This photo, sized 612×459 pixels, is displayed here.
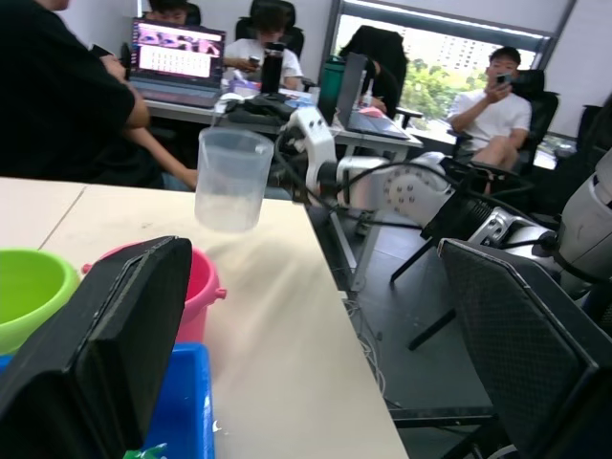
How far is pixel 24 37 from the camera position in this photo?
80.8cm

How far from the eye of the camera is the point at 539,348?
0.062 m

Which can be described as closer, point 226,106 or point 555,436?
point 555,436

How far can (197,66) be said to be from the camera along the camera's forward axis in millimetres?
1267

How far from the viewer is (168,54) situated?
125.5 cm

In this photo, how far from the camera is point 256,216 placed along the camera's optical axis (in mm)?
466

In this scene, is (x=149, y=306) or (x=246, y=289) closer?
(x=149, y=306)

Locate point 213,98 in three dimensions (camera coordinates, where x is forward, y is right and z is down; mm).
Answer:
(1132, -276, -397)

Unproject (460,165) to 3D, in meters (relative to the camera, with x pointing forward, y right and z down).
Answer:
(0.386, 0.161, -0.065)

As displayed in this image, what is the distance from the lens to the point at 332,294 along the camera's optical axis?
46.2 cm

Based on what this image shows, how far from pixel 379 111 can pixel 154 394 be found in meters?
1.304

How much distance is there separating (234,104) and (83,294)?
1.020m

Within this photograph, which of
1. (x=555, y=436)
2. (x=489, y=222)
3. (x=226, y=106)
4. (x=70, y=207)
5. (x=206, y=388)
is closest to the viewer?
(x=555, y=436)

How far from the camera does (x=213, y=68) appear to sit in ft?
4.168

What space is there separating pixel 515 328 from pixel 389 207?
1.156 ft

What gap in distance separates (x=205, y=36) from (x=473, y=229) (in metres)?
1.189

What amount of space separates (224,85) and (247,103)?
0.387 metres

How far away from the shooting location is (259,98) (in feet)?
3.354

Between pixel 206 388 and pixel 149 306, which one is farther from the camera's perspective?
pixel 206 388

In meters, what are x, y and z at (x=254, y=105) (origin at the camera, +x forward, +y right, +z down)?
(0.991, -0.132, -0.327)

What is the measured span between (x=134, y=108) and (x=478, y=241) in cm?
89.1

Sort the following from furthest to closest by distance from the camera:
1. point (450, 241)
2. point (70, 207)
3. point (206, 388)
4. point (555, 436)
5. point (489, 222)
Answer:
point (70, 207) > point (489, 222) > point (206, 388) > point (450, 241) > point (555, 436)

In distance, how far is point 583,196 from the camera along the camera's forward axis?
311 millimetres
